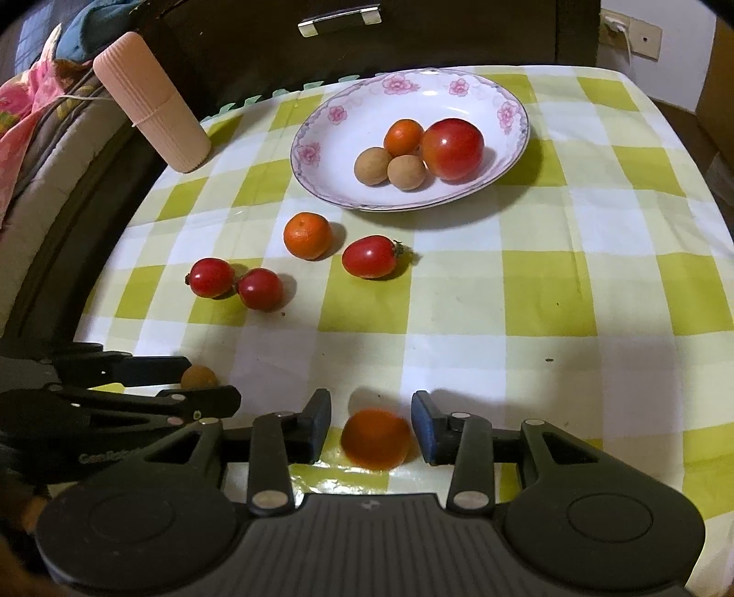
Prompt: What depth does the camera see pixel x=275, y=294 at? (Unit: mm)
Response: 215

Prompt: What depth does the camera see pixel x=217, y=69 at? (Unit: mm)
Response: 330

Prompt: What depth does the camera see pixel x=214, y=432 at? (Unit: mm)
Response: 81

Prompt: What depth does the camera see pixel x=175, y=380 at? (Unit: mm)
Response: 197

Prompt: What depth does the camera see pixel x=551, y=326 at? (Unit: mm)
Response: 173

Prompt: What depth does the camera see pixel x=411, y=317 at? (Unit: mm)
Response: 198

